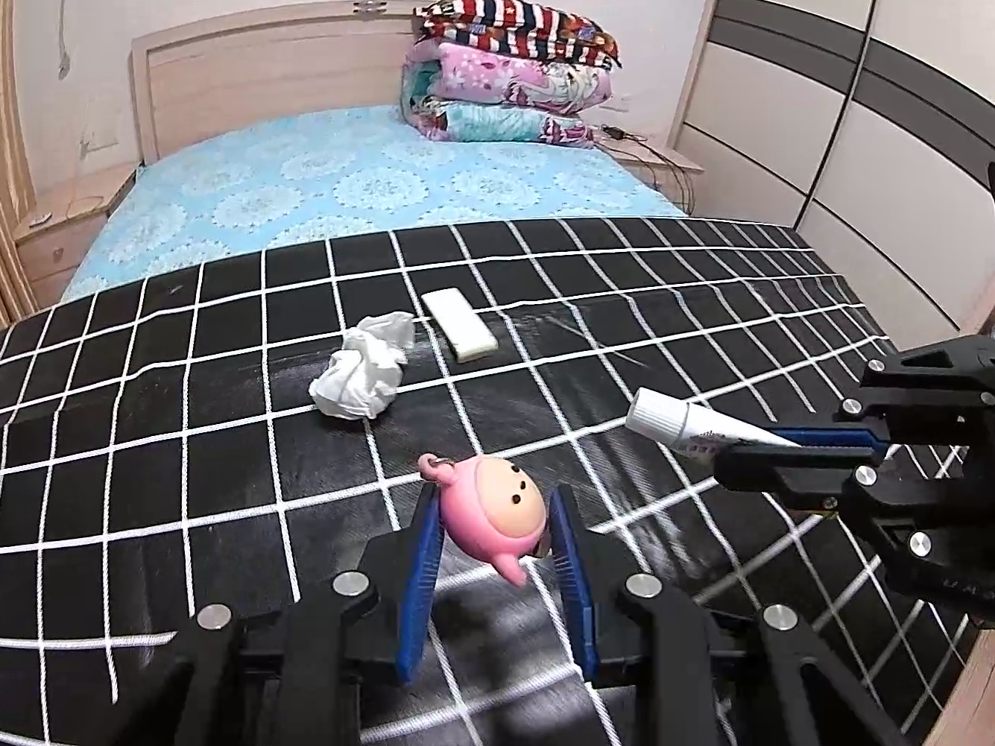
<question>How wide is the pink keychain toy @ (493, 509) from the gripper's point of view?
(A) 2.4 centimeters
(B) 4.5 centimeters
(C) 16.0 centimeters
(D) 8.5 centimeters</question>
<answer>A</answer>
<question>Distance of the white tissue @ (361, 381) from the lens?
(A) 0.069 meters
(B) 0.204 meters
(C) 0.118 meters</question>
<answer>B</answer>
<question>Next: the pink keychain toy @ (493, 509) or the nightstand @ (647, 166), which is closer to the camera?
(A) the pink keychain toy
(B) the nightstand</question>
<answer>A</answer>
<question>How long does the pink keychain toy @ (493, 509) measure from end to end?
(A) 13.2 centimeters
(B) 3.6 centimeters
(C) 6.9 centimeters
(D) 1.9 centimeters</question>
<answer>B</answer>
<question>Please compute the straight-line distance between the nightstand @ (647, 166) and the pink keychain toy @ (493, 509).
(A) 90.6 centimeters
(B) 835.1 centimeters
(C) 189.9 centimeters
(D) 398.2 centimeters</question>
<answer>C</answer>
